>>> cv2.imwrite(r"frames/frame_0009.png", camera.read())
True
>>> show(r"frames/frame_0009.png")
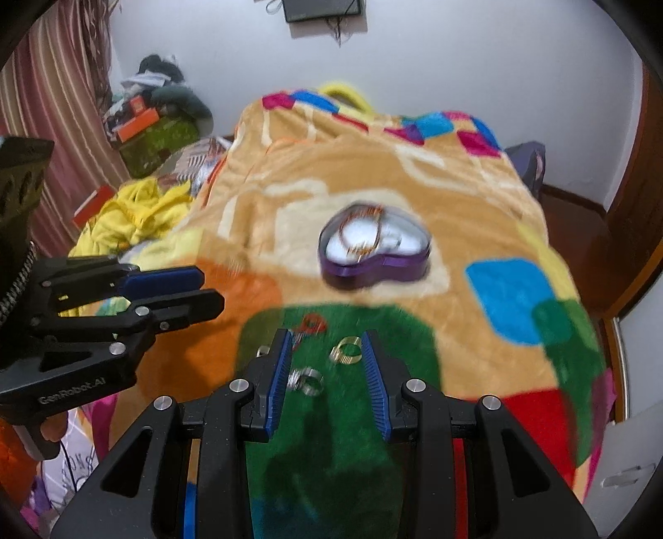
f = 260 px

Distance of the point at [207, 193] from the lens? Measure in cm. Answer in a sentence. From where the picture was taken, the point at [207, 193] is about 55.8 centimetres away.
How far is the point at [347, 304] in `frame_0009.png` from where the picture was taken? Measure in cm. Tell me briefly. The point at [347, 304] in `frame_0009.png` sits 21.2 centimetres from the camera.
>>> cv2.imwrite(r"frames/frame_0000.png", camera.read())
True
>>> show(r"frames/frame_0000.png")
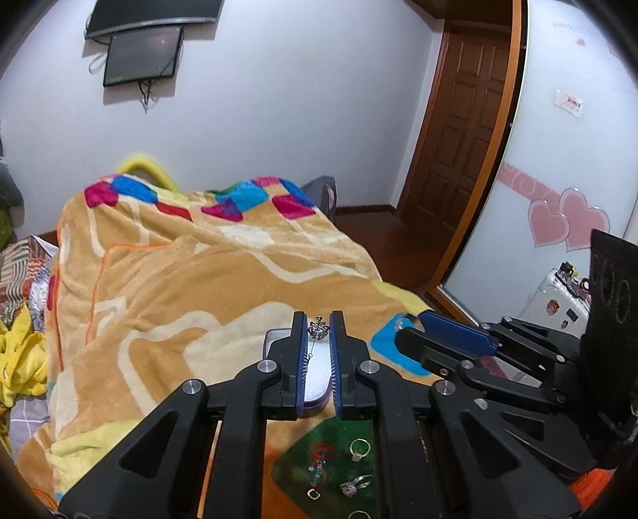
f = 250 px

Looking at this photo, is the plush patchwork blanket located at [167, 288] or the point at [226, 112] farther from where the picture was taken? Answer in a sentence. Of the plush patchwork blanket located at [167, 288] and the point at [226, 112], the more distant from the viewpoint is the point at [226, 112].
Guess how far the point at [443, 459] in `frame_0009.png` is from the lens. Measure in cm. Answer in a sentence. By my estimate, the point at [443, 459] in `frame_0009.png` is 4.5 centimetres from the camera.
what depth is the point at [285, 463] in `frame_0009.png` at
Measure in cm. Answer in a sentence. The distance between the lens and the point at [285, 463] in `frame_0009.png` is 12.7 centimetres.
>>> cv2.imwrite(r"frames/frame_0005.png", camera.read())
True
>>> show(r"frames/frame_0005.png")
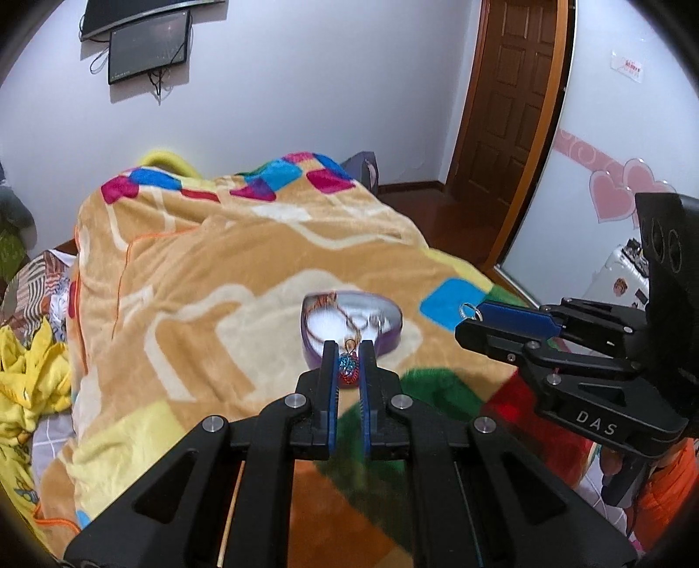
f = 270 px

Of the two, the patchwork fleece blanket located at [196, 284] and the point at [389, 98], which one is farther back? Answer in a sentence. Depth comparison of the patchwork fleece blanket located at [196, 284] and the point at [389, 98]: the farther is the point at [389, 98].
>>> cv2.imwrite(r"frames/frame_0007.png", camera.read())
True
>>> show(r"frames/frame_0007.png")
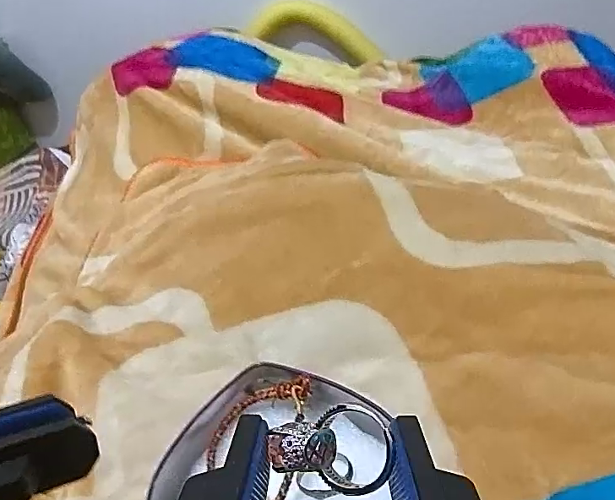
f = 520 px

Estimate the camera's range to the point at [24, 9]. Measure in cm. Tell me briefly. The depth of the point at [24, 9] is 143.6 centimetres.
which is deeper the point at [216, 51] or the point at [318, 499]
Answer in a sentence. Of the point at [216, 51] and the point at [318, 499], the more remote from the camera is the point at [216, 51].
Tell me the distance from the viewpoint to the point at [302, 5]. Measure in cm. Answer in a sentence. The distance between the lens and the point at [302, 5] is 130.0 centimetres.
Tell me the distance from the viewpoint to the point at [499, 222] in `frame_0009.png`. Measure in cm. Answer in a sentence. Looking through the camera, the point at [499, 222] in `frame_0009.png` is about 25.4 centimetres away.
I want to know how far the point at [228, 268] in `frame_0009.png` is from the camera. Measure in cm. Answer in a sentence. By my estimate, the point at [228, 268] in `frame_0009.png` is 24.2 centimetres from the camera.
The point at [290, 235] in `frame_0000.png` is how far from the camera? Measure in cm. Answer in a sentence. The picture puts the point at [290, 235] in `frame_0000.png` at a depth of 64.5 centimetres.
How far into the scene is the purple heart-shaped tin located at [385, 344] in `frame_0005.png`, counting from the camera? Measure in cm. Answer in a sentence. Looking through the camera, the purple heart-shaped tin located at [385, 344] in `frame_0005.png` is about 24.8 centimetres away.
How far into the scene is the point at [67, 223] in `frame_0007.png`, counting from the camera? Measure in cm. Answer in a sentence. Looking through the camera, the point at [67, 223] in `frame_0007.png` is about 56.4 centimetres away.
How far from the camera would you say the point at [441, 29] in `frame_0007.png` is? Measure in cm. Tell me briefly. The depth of the point at [441, 29] in `frame_0007.png` is 129.1 centimetres.
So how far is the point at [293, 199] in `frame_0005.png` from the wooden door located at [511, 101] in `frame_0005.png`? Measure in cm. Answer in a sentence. The vector from the point at [293, 199] in `frame_0005.png` to the wooden door located at [511, 101] in `frame_0005.png` has a length of 171.4 centimetres.
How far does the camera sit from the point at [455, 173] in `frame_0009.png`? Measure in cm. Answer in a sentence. The camera sees the point at [455, 173] in `frame_0009.png` at a depth of 48.5 centimetres.
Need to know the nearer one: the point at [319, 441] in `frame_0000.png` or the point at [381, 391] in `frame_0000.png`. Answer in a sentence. In the depth comparison of the point at [319, 441] in `frame_0000.png` and the point at [381, 391] in `frame_0000.png`, the closer one is the point at [381, 391] in `frame_0000.png`.
